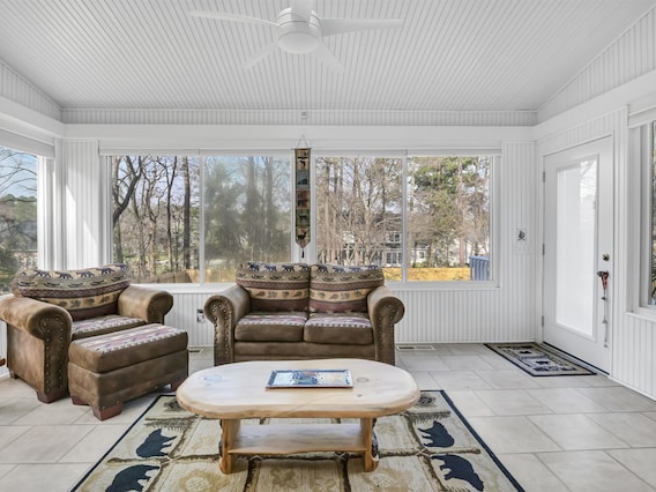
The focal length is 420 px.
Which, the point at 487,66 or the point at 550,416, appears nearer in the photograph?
the point at 550,416

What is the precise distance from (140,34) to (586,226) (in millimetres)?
4374

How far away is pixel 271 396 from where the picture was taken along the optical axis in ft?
7.03

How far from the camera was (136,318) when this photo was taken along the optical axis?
12.3 ft

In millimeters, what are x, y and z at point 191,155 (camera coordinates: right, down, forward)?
(-1548, -1027, 4804)

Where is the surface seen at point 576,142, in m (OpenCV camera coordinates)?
(2.45, -1.02, 4.11)

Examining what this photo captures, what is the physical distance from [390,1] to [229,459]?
324cm

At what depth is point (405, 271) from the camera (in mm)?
4888

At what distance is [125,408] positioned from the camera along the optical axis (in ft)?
10.1

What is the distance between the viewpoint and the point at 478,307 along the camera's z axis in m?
4.83

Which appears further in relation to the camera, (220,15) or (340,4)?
(340,4)

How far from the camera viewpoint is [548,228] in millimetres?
4659

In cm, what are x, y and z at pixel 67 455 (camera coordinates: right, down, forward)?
(-148, 119, 242)

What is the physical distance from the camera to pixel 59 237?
4655 mm

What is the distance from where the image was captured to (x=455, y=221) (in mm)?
4874

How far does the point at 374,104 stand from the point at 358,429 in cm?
344

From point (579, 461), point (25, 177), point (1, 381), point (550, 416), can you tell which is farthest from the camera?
point (25, 177)

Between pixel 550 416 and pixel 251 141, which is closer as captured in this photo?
pixel 550 416

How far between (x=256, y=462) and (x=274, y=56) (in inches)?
131

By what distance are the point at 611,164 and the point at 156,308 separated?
13.7 ft

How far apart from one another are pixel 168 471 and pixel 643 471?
251 cm

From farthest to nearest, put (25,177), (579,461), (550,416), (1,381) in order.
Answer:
(25,177), (1,381), (550,416), (579,461)

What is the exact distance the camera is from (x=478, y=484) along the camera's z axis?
2097 millimetres
